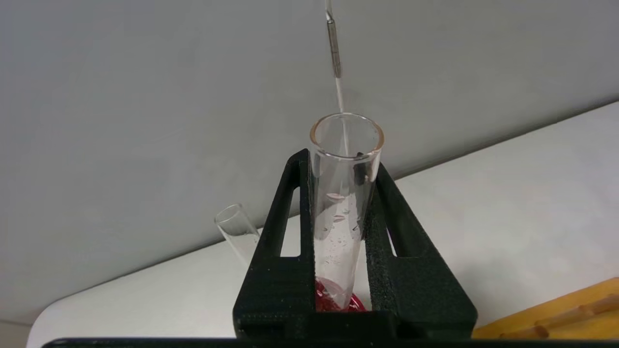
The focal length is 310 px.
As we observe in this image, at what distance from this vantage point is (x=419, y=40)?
0.22m

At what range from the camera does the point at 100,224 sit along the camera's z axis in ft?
0.91

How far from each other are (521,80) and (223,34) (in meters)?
0.27

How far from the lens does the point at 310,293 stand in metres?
0.07

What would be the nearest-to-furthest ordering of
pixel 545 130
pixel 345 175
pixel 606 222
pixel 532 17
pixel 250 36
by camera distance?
1. pixel 345 175
2. pixel 250 36
3. pixel 532 17
4. pixel 606 222
5. pixel 545 130

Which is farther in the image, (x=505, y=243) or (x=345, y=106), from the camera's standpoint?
(x=505, y=243)

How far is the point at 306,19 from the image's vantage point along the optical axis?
0.18m

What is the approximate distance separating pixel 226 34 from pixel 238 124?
71mm

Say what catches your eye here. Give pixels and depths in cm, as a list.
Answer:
- emptied tube (345,202): 10.5 cm

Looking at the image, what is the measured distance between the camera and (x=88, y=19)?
0.15 m

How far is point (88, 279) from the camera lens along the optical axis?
0.34m

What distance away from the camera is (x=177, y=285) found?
1.095ft

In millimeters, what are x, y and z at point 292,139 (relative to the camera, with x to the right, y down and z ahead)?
(-11, -27, 263)

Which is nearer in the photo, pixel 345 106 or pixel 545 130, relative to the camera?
pixel 345 106

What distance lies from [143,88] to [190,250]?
8.69 inches

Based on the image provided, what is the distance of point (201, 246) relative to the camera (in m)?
0.36

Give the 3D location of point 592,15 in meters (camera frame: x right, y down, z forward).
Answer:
(0.223, -0.122, 0.242)

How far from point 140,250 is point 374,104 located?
0.28 meters
